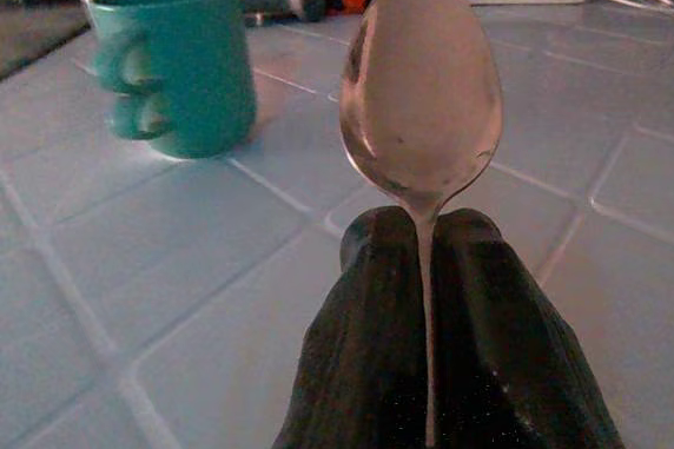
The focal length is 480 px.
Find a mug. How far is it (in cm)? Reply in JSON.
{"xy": [171, 55], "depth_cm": 23.3}
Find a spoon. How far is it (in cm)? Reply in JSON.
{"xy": [420, 93], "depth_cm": 11.4}
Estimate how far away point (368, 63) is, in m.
0.12
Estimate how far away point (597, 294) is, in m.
0.18
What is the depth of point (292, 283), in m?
0.19
